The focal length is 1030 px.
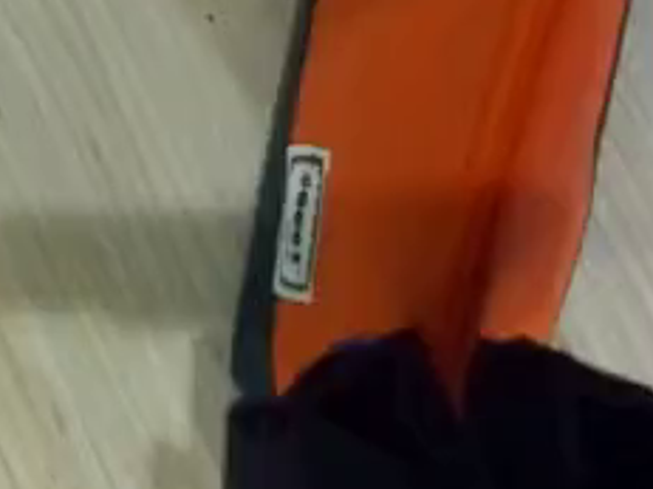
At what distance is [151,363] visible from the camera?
0.293m

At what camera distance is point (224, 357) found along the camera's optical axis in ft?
0.965

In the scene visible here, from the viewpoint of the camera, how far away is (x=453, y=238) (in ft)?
0.703

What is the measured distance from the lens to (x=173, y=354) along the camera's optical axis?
293mm

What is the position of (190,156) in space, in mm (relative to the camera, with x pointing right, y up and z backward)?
(-39, 25, -296)

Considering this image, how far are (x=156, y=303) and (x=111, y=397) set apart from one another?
0.099 ft

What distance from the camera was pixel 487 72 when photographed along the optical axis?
0.651 feet

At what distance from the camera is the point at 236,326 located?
0.964 ft

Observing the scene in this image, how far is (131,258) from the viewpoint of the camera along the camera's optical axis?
0.964ft

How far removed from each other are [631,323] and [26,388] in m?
0.173

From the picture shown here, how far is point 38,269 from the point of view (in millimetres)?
292

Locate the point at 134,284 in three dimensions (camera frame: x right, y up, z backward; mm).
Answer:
(-56, -11, -294)

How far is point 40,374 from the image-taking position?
11.45 inches

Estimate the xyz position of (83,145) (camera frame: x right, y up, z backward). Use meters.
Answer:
(-0.071, 0.029, -0.294)

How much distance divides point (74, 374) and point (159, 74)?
9.0cm
